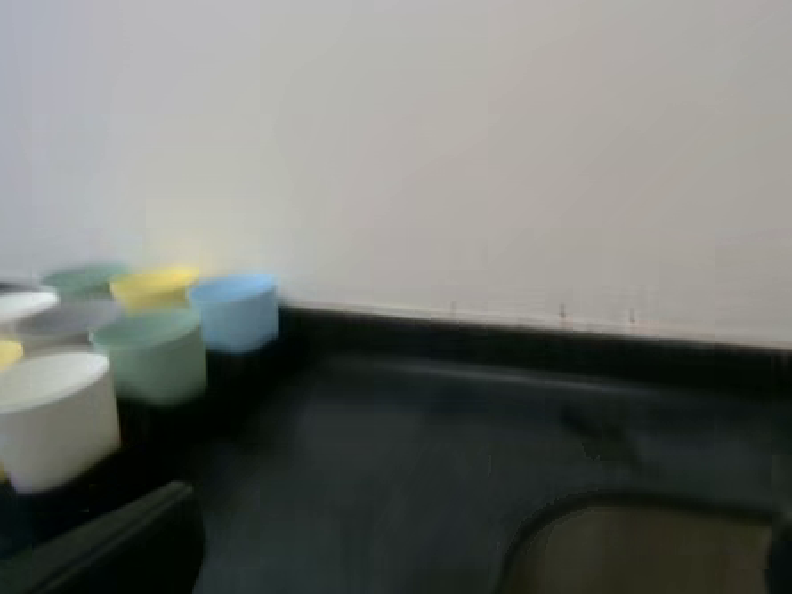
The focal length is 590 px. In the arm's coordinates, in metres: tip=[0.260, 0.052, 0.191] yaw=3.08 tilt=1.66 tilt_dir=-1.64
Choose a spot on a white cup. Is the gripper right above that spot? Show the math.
White cup: at (43, 408)
Where the gripper would land: below the image
Gap right in the image ≈ -0.262 m
Gap up in the image ≈ 0.204 m
Image right, in the arm's axes = (cos(yaw), sin(yaw)) = (cos(3.08), sin(3.08)) = (-0.998, 0.062)
Image up, in the arm's axes = (-sin(yaw), cos(yaw)) = (-0.062, -0.998)
Move = gap right · image right + gap up · image up = -0.262 · (-0.998, 0.062) + 0.204 · (-0.062, -0.998) = (0.249, -0.220) m
New position = tip + move = (0.260, 0.052) + (0.249, -0.220) = (0.509, -0.168) m
Distance to move = √(0.249² + (-0.220)²) = 0.332 m
Lined up (within 0.02 m)? 0.332 ≥ 0.02, so no
